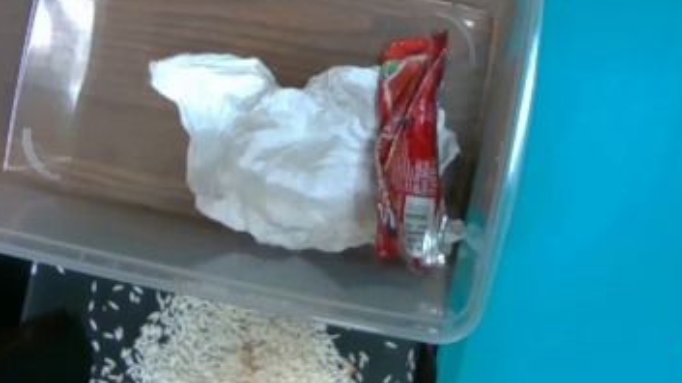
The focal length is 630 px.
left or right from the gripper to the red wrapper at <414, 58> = right
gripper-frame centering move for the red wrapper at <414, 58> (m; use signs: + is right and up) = (0.012, -0.056)
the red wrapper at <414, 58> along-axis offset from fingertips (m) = 0.267
